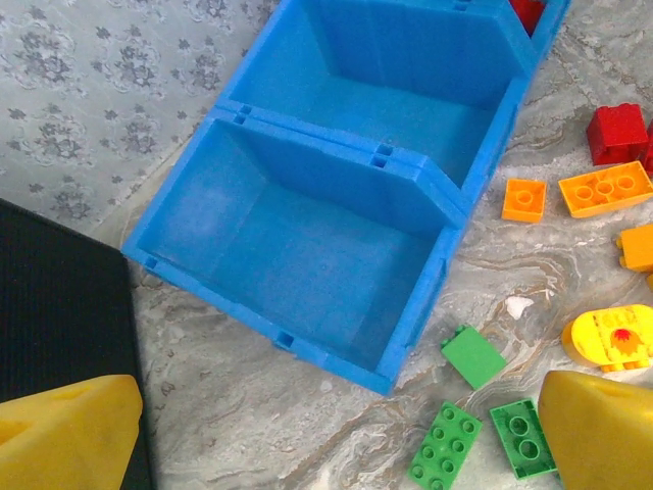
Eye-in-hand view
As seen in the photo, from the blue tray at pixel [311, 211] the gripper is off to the right.
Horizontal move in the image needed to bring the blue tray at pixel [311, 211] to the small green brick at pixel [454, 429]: right.
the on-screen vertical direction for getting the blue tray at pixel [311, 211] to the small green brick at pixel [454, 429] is down
